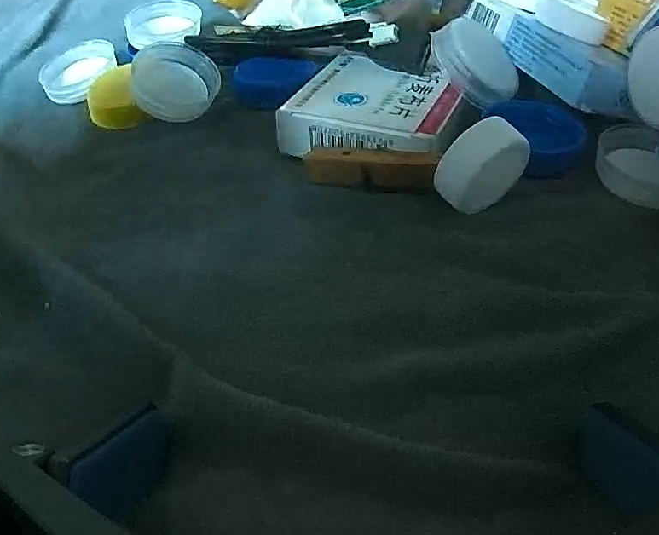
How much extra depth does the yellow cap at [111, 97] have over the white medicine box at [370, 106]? 4.0 cm
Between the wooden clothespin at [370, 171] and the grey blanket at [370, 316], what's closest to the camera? the grey blanket
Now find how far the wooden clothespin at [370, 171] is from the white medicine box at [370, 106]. 2.7 cm
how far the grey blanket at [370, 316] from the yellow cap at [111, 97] 16.8 cm
